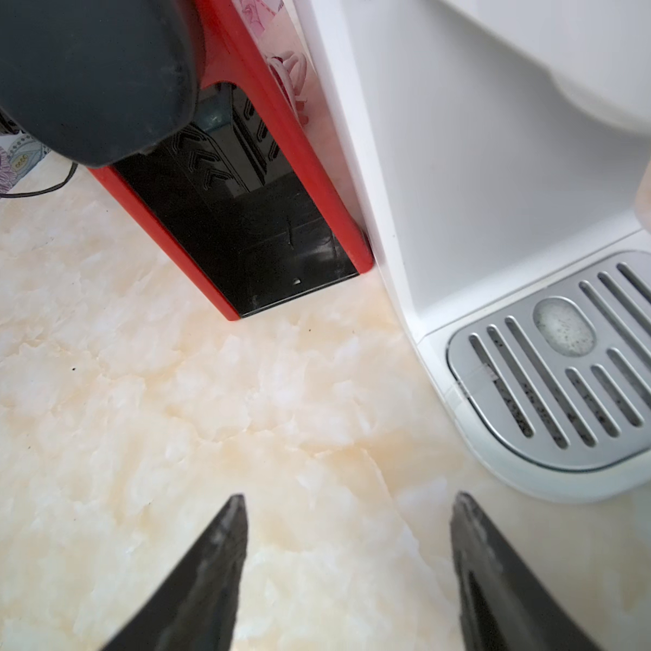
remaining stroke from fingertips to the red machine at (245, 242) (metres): 0.19
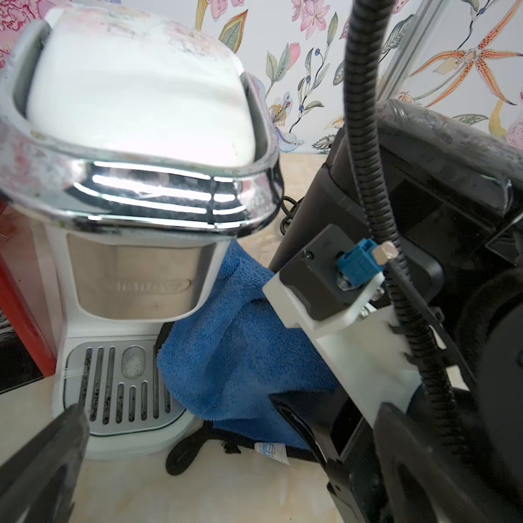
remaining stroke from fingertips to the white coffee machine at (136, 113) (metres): 0.04
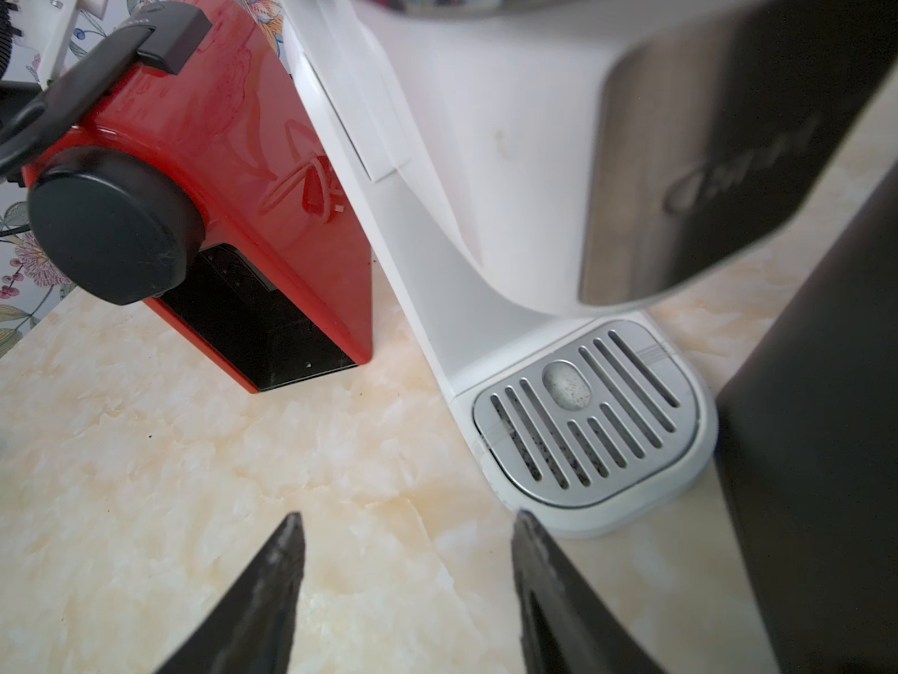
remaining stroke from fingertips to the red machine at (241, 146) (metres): 0.16
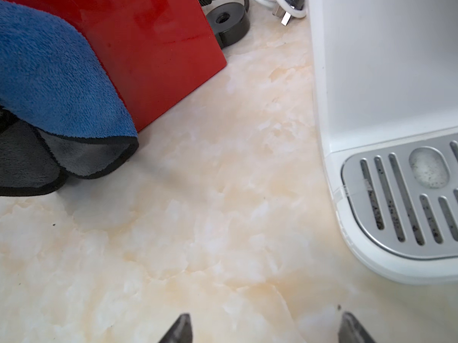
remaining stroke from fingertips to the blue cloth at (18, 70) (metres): 0.12
